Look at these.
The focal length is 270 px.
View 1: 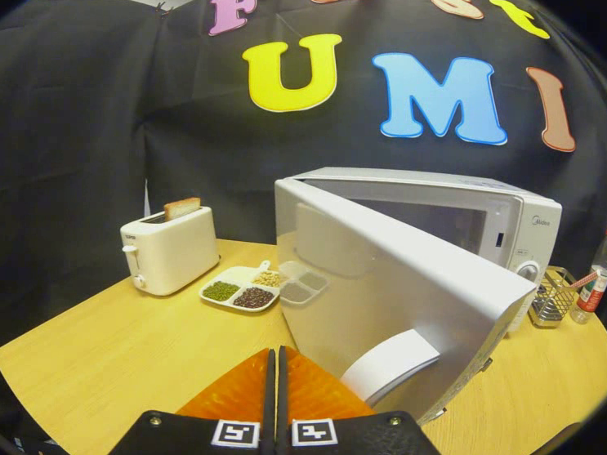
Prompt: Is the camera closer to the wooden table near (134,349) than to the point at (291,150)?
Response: yes

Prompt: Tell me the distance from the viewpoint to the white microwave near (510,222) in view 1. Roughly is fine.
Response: 27 centimetres

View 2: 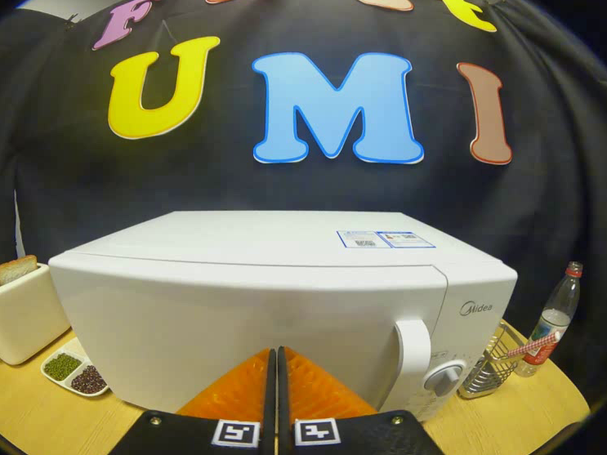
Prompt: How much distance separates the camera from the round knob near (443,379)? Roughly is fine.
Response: 16 centimetres

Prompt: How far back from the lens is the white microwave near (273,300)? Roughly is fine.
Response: 14 centimetres

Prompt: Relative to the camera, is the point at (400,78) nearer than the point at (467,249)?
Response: no

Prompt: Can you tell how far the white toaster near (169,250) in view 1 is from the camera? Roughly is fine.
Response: 46 centimetres

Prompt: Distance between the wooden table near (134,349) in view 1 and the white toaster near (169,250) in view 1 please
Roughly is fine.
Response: 22 centimetres

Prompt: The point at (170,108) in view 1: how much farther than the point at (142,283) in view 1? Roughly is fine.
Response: 32 centimetres

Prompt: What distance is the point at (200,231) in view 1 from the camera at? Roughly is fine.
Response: 54 centimetres

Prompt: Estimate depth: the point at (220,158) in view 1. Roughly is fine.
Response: 78 centimetres

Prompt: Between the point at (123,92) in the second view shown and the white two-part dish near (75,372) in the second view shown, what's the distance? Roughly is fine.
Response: 70 centimetres

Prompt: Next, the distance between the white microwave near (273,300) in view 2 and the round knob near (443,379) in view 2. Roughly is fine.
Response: 17 centimetres

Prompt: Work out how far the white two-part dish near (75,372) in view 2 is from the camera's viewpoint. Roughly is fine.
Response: 23 centimetres

